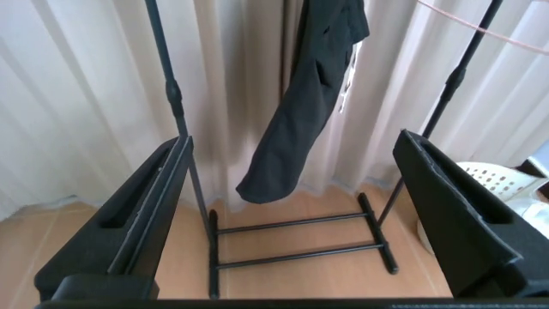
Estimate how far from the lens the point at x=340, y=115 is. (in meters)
Roughly 1.179 m from the viewpoint.
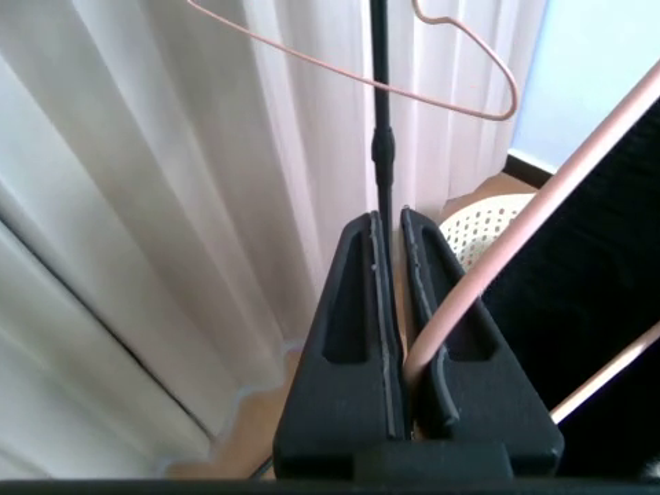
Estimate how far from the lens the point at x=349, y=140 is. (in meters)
Roughly 1.022 m from the viewpoint.
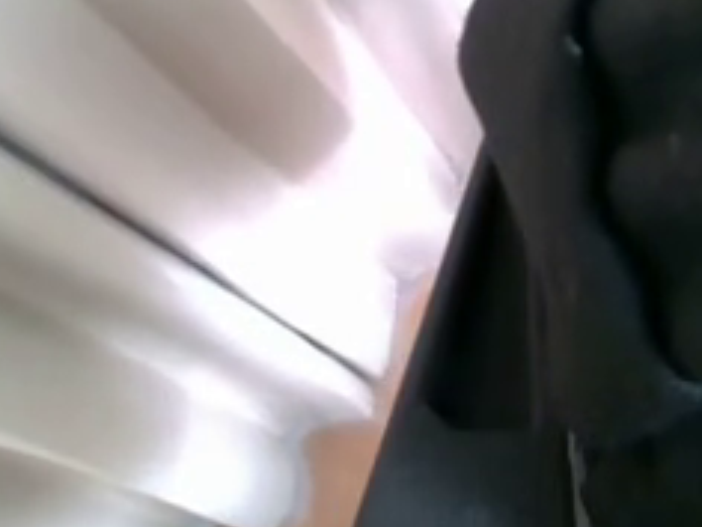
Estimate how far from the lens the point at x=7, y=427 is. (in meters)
Roughly 0.967 m from the viewpoint.
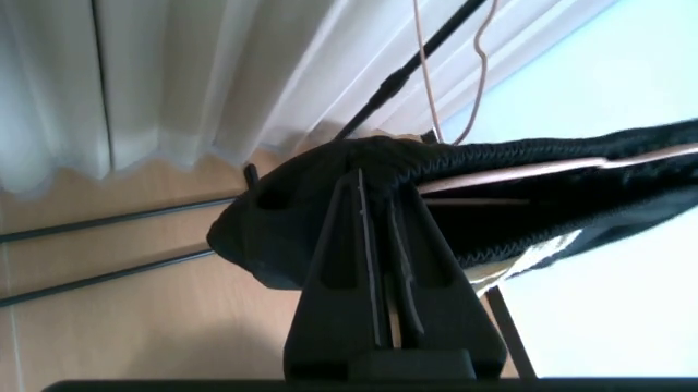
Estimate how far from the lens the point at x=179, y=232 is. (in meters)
Roughly 1.166 m from the viewpoint.
